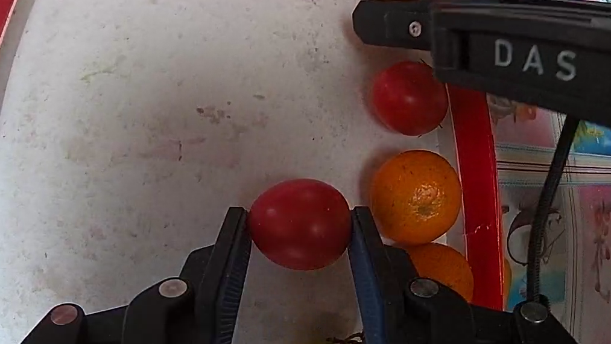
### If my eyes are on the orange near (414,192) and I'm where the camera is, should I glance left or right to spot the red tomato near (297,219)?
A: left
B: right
A

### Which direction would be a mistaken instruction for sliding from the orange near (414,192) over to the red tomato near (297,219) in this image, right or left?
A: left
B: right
B

